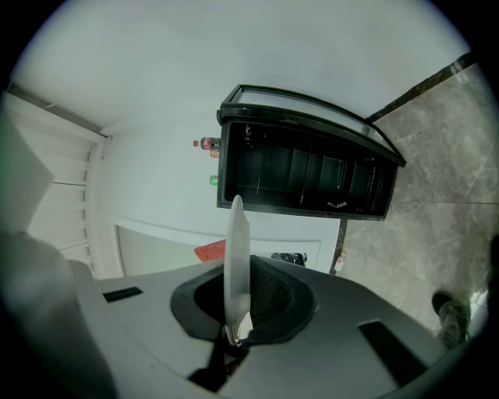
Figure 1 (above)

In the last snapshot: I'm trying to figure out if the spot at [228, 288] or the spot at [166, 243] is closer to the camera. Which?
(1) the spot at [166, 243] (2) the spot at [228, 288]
2
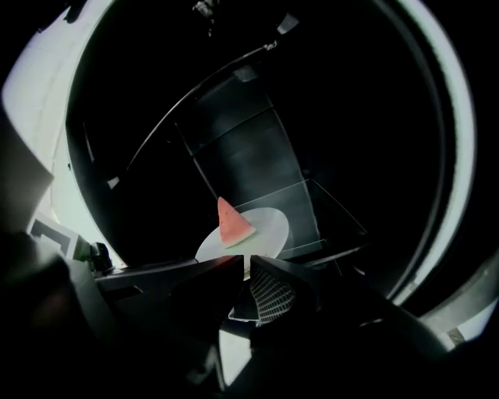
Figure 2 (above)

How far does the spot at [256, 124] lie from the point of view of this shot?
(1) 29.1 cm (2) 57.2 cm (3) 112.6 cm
1
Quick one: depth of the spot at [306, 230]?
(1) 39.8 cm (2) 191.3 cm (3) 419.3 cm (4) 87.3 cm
1
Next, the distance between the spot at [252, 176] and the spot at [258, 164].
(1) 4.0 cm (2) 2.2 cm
1
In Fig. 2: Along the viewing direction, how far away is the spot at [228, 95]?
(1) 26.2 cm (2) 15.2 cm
1
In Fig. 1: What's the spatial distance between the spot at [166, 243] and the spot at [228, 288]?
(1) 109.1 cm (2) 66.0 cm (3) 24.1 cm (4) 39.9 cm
1
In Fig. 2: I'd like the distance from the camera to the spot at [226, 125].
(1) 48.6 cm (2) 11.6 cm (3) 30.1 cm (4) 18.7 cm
3
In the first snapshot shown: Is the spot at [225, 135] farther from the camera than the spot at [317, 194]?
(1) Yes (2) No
2
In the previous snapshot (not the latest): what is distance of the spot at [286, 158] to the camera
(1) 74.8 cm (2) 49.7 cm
1
